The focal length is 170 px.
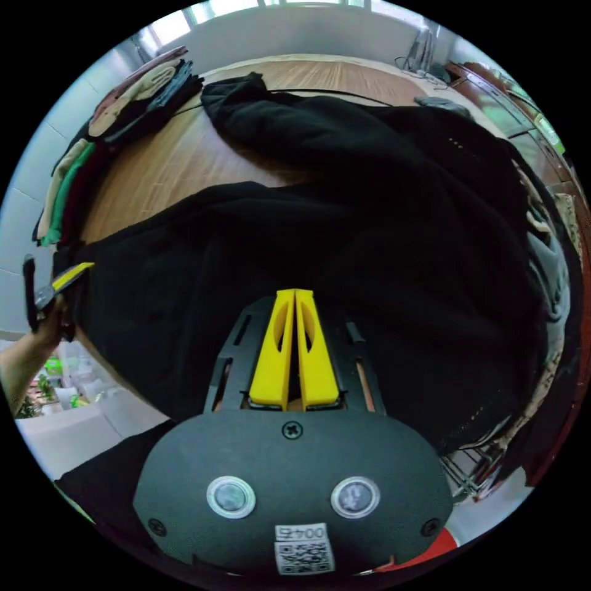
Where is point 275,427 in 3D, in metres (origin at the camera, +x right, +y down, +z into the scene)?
(-0.007, 0.039, 0.044)

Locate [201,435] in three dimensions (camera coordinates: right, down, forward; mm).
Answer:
(-31, 43, 39)

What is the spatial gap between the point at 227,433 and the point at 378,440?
0.153ft

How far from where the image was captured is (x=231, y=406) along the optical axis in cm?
5.5

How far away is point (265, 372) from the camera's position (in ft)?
0.221

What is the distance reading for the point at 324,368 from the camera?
70 mm

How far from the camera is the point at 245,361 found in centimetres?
7.1

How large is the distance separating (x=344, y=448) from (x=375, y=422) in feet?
0.043

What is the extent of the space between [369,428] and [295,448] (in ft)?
0.078

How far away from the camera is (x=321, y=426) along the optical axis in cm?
4.4

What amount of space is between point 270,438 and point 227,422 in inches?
0.58

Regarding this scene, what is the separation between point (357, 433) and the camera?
4.2cm

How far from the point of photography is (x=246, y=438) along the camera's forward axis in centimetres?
4.1

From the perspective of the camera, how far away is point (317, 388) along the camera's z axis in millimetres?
62

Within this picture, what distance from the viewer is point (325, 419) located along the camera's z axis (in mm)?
46

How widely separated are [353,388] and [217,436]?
52mm

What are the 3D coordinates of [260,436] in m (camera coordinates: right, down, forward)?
(-0.011, 0.041, 0.042)
